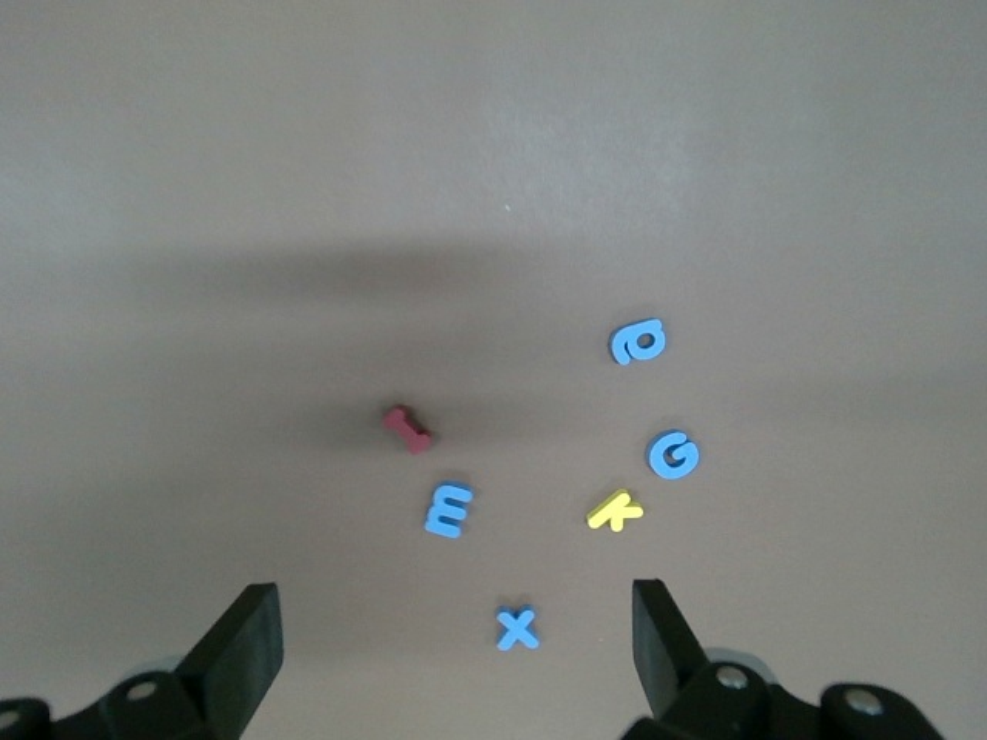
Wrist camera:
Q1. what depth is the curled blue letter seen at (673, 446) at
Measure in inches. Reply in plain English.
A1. The depth is 15.7in.

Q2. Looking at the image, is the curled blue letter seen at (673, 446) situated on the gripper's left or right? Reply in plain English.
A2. Right, as far as I can tell.

